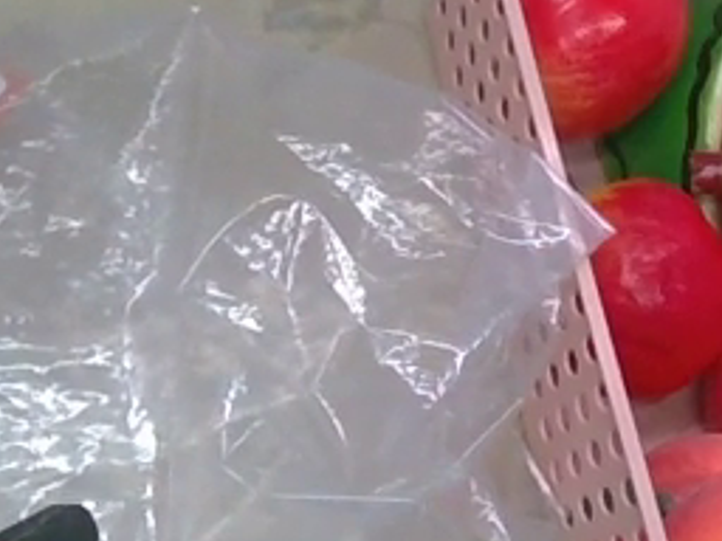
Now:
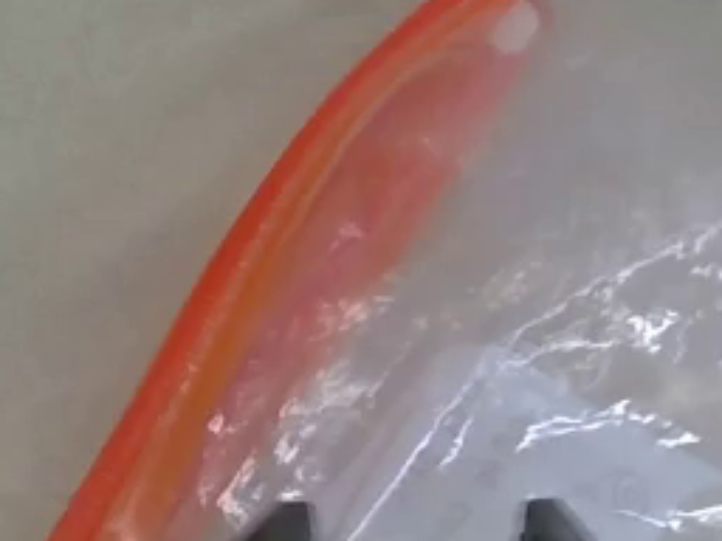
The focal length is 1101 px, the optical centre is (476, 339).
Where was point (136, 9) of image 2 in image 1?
out of view
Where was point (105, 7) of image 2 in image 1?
out of view
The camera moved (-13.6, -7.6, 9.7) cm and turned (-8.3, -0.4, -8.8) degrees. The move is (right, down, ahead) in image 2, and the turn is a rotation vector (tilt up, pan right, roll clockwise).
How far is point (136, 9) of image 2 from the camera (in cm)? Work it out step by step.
Match in image 1: out of view, so can't triangulate
Depth by eye ≈ 21.9 cm
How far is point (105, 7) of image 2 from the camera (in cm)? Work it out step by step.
Match in image 1: out of view, so can't triangulate
Depth by eye ≈ 21.7 cm
